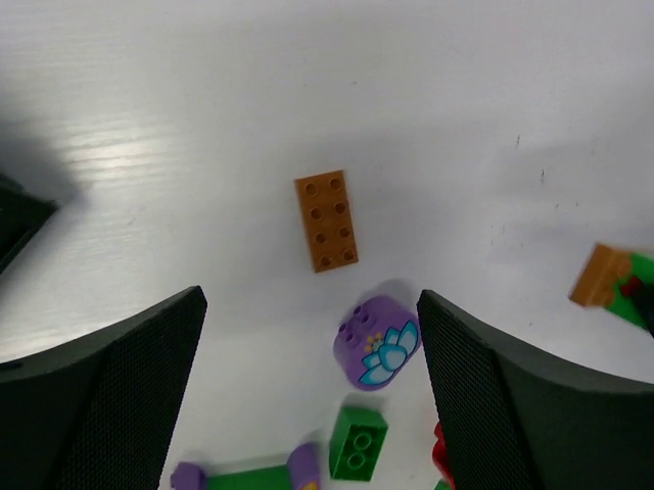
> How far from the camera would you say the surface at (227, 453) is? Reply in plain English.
The range from the camera to the surface at (227, 453) is 286 mm.
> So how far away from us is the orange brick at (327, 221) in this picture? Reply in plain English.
The orange brick at (327, 221) lies at roughly 262 mm from the camera.
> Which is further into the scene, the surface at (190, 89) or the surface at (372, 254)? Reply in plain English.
Between the surface at (372, 254) and the surface at (190, 89), the one that lies farther from the camera is the surface at (372, 254).
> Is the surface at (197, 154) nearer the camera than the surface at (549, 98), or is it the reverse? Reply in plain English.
In the comparison between the surface at (197, 154) and the surface at (549, 98), the closer to the camera is the surface at (197, 154).
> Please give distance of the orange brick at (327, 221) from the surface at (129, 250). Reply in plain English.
The straight-line distance between the orange brick at (327, 221) and the surface at (129, 250) is 124 mm.
